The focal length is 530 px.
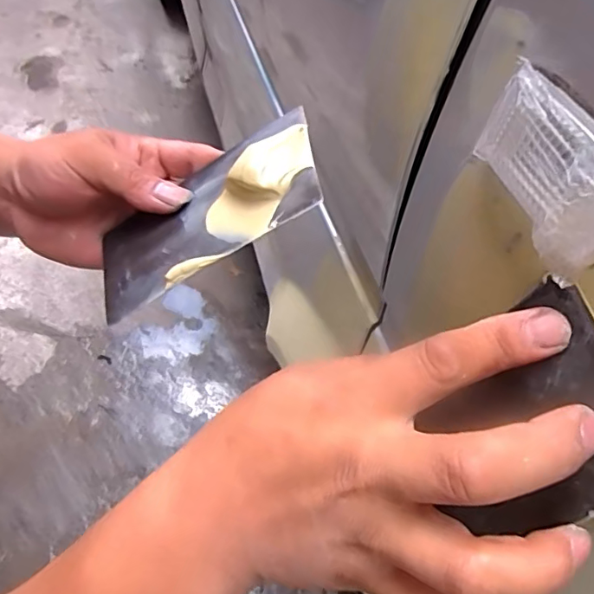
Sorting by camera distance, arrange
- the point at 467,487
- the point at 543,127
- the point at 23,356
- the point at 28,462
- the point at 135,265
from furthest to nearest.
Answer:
the point at 23,356, the point at 28,462, the point at 135,265, the point at 543,127, the point at 467,487

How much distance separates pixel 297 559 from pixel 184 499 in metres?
0.047

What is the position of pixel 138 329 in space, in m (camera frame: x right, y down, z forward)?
(-0.430, 0.088, 1.446)

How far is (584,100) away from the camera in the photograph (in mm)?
178

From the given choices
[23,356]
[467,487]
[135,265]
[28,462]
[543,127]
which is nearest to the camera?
[467,487]

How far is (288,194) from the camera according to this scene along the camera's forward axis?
0.260m

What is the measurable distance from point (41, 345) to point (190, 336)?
1.292 ft

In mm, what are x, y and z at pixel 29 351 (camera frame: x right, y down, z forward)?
(-709, 144, 1419)

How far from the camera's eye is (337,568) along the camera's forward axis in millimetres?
190

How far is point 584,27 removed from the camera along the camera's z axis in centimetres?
18.0

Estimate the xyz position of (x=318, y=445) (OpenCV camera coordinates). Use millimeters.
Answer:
(7, 51, 185)

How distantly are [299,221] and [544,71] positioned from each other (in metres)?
0.576

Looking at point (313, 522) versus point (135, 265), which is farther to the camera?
point (135, 265)

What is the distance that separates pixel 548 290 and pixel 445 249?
0.319 feet

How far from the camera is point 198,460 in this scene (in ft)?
0.664

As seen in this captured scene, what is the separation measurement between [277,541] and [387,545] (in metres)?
0.039

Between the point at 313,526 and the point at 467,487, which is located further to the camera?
the point at 313,526

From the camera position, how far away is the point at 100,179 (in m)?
0.288

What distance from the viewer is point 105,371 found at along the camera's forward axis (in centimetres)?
137.5

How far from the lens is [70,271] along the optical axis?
1617 millimetres

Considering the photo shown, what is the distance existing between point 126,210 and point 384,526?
0.760 ft

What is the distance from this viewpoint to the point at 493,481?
0.506 ft

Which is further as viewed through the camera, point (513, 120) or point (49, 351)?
point (49, 351)
